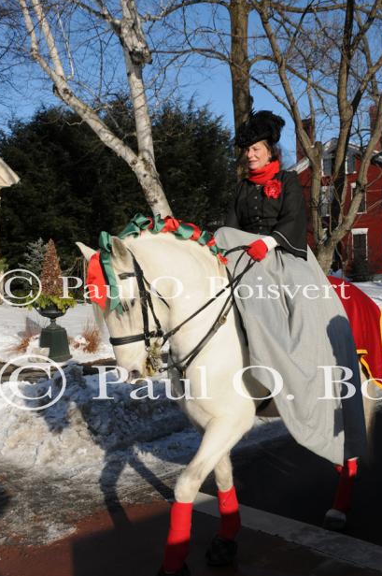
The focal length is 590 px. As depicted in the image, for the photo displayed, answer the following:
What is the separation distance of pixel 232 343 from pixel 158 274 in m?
0.64

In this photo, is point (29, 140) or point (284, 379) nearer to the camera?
point (284, 379)

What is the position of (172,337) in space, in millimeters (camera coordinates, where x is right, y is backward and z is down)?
(-110, -3502, 289)

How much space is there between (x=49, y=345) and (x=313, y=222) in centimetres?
515

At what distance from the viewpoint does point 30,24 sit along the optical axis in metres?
10.9

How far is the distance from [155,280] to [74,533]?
2.24m

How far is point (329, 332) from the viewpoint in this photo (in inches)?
155

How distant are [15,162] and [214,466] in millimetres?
21707

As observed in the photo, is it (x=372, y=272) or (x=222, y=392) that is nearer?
(x=222, y=392)

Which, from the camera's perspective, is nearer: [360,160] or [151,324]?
[151,324]

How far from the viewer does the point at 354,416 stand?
13.0 feet

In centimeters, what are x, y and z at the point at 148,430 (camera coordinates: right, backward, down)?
(-47, -652, 156)

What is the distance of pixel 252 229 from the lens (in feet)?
13.7

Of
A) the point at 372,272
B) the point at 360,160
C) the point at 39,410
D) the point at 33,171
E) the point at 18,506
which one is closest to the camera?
the point at 18,506

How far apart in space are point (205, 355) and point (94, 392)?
3.67 metres

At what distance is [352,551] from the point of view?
13.3 ft

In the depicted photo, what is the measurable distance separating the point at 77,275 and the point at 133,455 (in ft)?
50.0

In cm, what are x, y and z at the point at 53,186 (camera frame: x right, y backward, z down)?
(-531, -2279, -392)

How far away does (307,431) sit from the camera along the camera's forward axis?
3685 mm

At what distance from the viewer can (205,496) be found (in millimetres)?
5021

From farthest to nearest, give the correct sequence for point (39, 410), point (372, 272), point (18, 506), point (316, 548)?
point (372, 272), point (39, 410), point (18, 506), point (316, 548)

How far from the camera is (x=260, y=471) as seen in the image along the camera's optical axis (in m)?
5.64

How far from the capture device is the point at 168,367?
355cm
